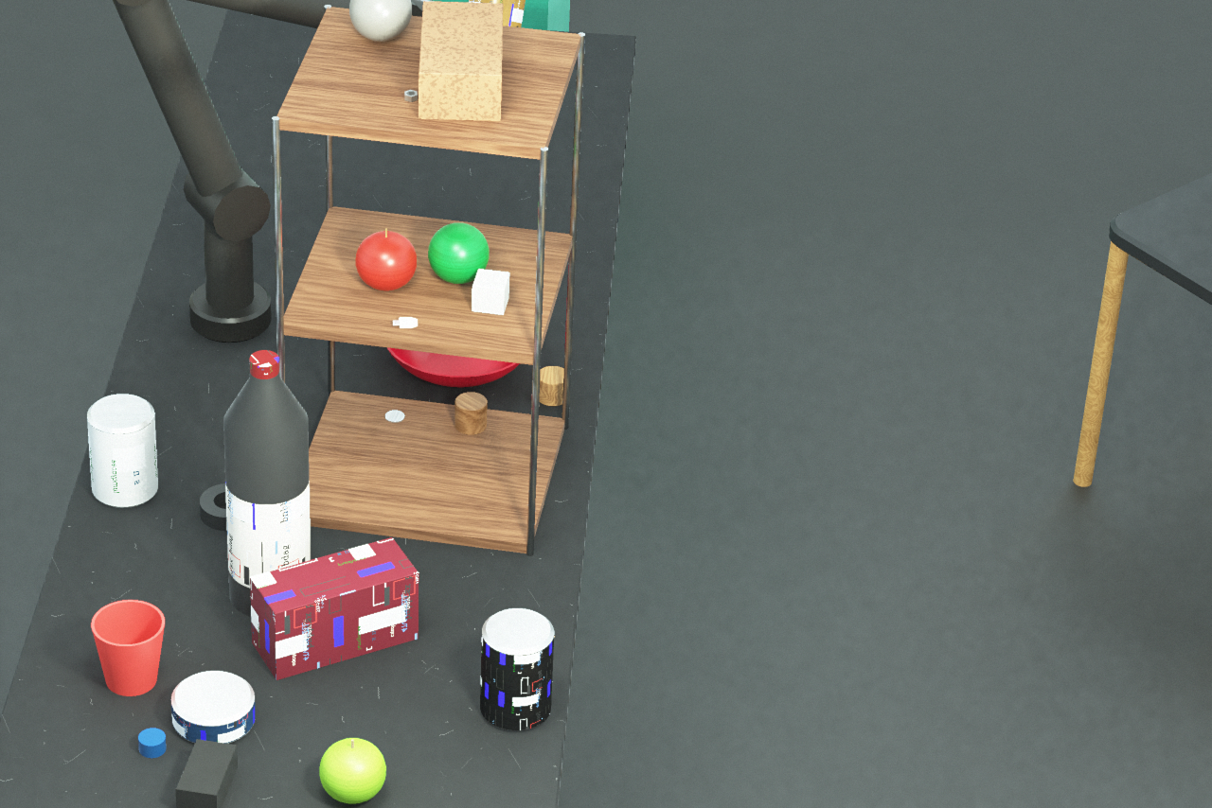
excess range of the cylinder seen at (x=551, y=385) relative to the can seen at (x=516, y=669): 0.51 m
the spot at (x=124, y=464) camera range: 3.56 m
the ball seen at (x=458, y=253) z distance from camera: 3.47 m
